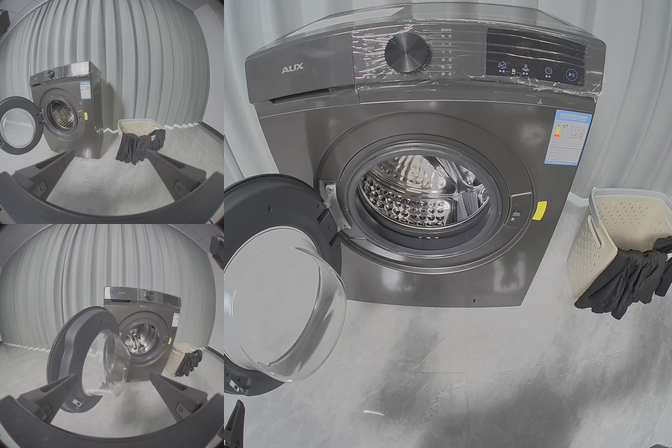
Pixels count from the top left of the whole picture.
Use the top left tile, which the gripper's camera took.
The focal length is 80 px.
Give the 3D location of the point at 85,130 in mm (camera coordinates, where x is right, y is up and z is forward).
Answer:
(-199, -142, 557)

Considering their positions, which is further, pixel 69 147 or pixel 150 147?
pixel 69 147

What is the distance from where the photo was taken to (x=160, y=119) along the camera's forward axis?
44.88 inches

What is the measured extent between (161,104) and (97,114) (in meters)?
1.009

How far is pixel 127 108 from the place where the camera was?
1080 mm

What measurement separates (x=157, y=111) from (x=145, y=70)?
61.4 cm

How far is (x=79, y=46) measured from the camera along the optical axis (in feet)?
2.579

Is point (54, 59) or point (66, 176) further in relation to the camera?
point (54, 59)

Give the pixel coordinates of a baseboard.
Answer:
(218, 134)

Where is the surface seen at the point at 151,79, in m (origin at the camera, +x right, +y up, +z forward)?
(0.555, 0.457, 0.974)

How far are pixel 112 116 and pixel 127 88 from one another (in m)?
0.429

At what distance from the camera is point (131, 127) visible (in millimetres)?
792

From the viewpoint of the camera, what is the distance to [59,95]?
1.570ft

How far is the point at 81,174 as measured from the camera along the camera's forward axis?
523 mm

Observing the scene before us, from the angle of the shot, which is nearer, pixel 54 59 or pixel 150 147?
pixel 150 147

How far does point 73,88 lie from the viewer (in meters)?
0.453

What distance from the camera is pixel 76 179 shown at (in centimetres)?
46.6

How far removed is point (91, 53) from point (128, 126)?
1.025 meters
